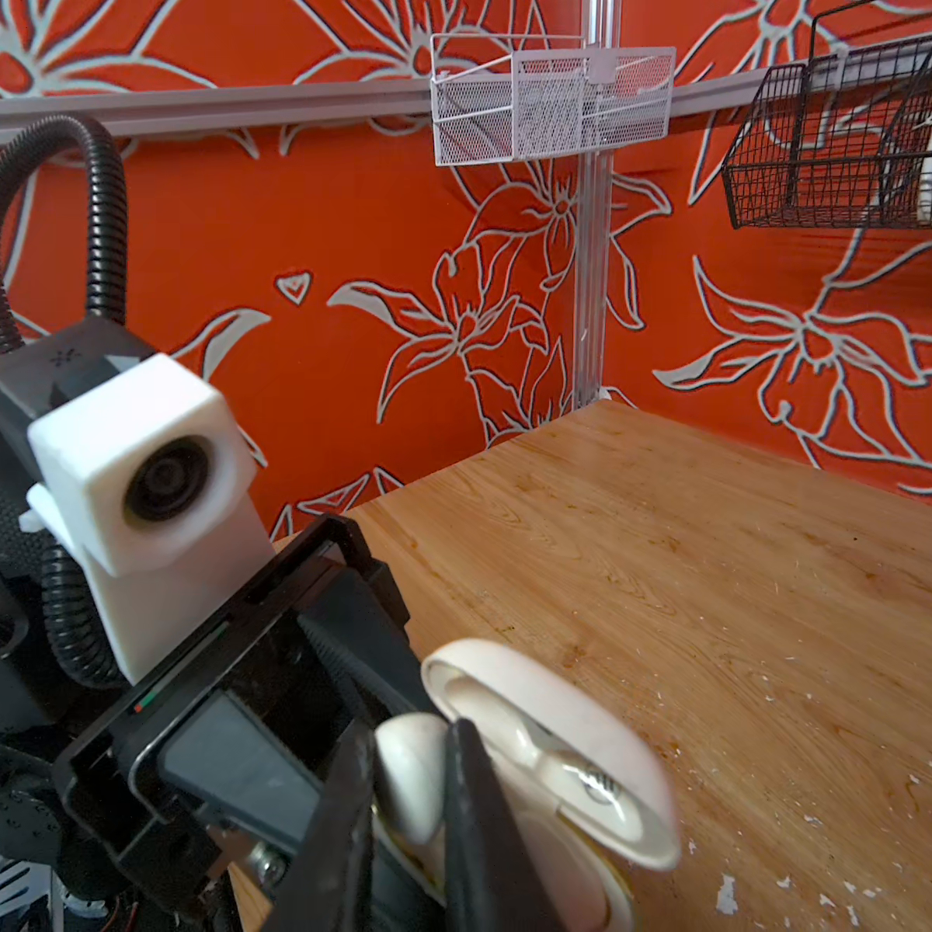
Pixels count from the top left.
Horizontally, the lid is offset from the gripper to the right.
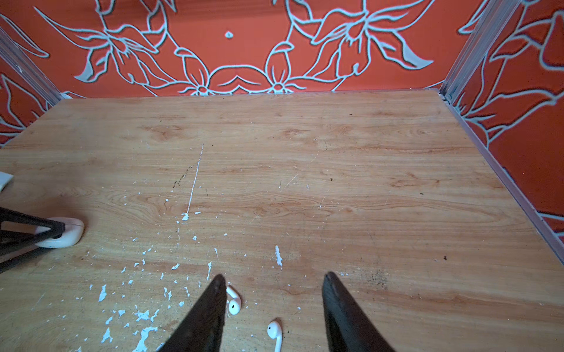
Horizontally, the earbud at (236, 302) is offset from the gripper to the left.
